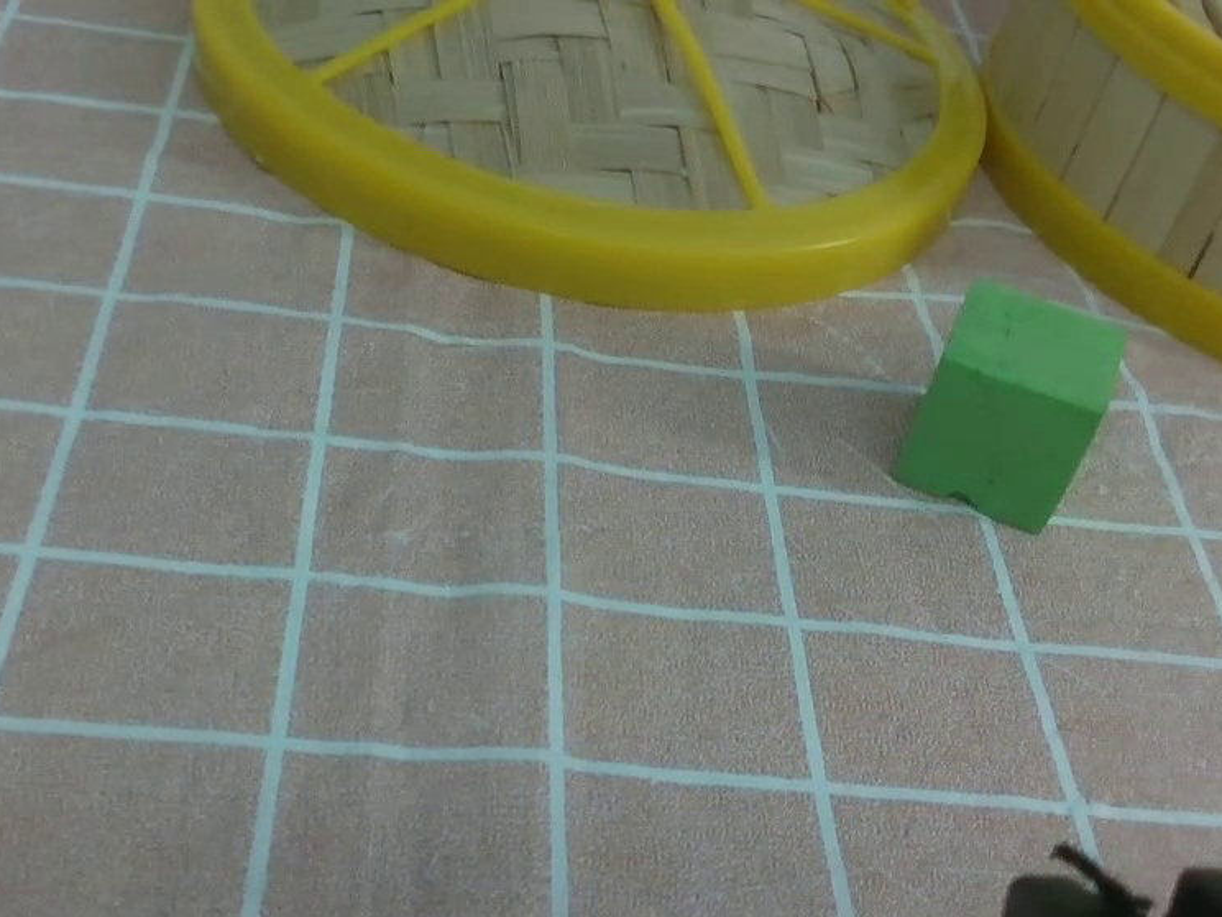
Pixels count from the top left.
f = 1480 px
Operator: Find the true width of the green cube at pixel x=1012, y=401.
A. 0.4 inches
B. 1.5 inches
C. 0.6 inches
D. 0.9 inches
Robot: B.
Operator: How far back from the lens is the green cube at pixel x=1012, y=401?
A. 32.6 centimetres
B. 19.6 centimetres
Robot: A.
